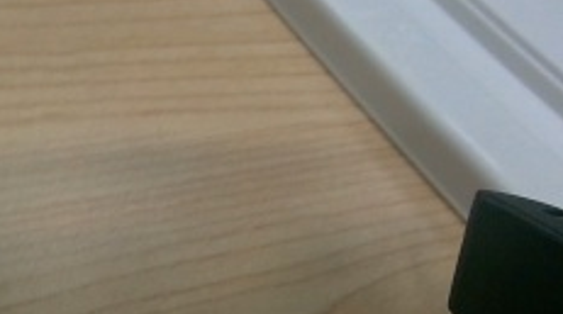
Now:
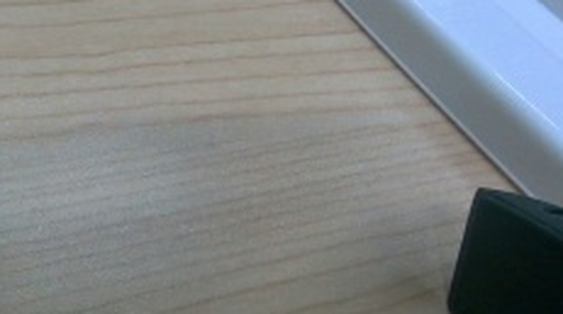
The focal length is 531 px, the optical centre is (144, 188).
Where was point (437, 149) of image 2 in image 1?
[359, 144]
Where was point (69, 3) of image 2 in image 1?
[38, 7]
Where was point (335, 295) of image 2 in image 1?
[262, 267]
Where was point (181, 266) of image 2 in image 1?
[127, 239]
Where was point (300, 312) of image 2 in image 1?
[231, 281]
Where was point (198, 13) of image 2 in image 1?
[154, 20]
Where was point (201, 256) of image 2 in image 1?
[145, 231]
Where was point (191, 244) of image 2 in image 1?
[137, 221]
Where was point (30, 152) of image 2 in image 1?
out of view
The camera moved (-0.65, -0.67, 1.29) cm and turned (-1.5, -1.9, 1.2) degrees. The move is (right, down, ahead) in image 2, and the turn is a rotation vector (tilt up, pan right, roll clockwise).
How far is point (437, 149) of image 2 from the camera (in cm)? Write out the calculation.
Match in image 1: (359, 144)
Lens distortion: small
Without the rotation = (359, 144) rotated by (1.5, 1.9, -1.2) degrees = (379, 124)
Disparity in x = 379 - 437 = -58 px
Pixels from centre = 379 - 144 = 235 px
Depth = (focal length * move right - pixels from centre * move ahead) / disparity = (531 * (-0.65) - 235 * 1.29) / (-58) = (-345.15 - 303.15) / (-58) = -648.3 / (-58) = 11.2 cm
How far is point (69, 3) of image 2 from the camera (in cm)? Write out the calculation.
Match in image 1: (38, 7)
Lens distortion: small
Without the rotation = (38, 7) rotated by (1.5, 1.9, -1.2) degrees = (51, -5)
Disparity in x = 51 - 69 = -18 px
Pixels from centre = 51 - 144 = -93 px
Depth = (focal length * move right - pixels from centre * move ahead) / disparity = (531 * (-0.65) - (-93) * 1.29) / (-18) = (-345.15 - (-119.97)) / (-18) = -225.18 / (-18) = 12.5 cm
